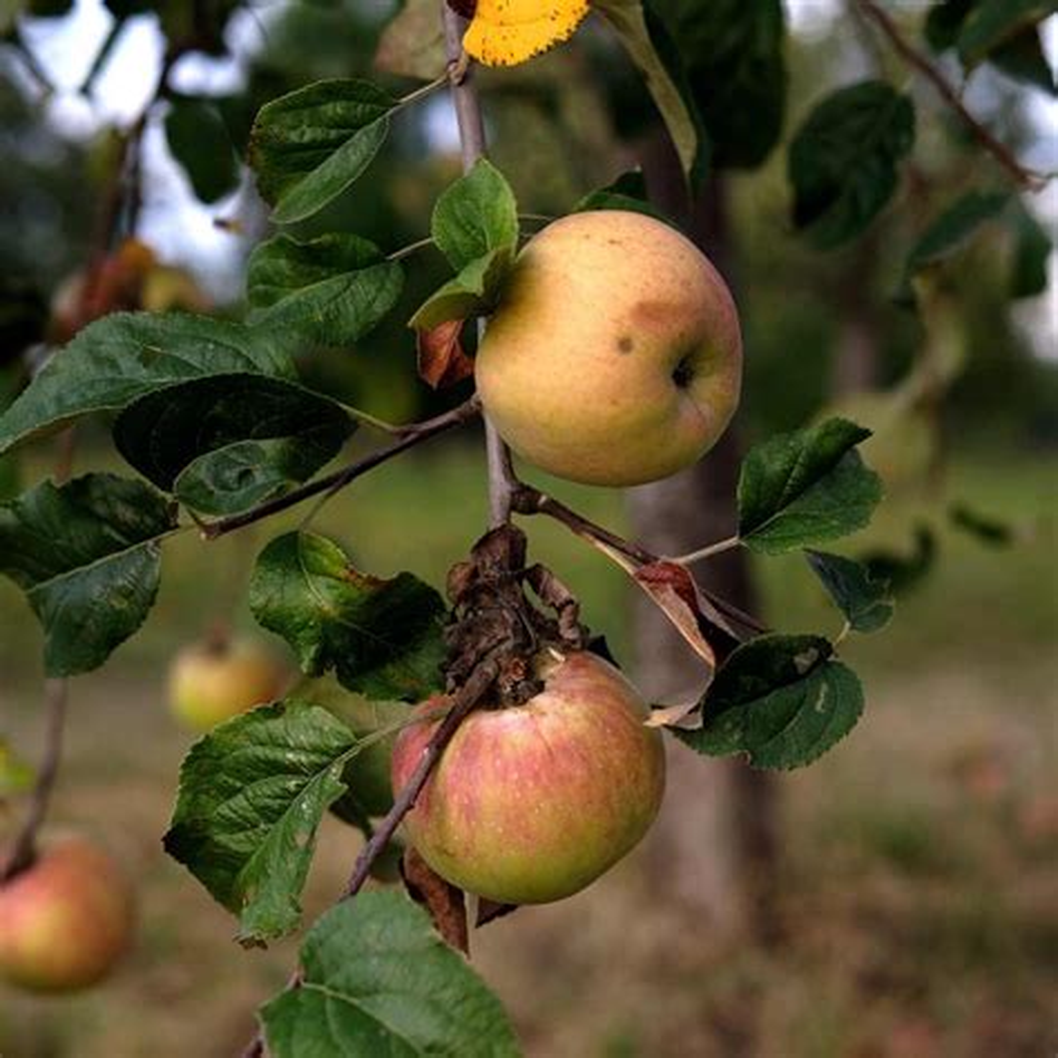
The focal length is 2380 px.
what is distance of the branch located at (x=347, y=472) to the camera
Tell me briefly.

Maybe 62.0 centimetres.

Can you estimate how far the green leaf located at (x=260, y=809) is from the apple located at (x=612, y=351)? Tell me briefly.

15.1 centimetres

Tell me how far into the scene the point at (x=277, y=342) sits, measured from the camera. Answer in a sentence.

The point at (x=277, y=342) sits about 64.7 centimetres away.

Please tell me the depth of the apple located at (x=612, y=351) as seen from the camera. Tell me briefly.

61.5 centimetres from the camera.

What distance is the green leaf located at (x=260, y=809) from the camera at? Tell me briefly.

Roughly 62.4 centimetres.

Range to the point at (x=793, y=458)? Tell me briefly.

64.6 centimetres or so.

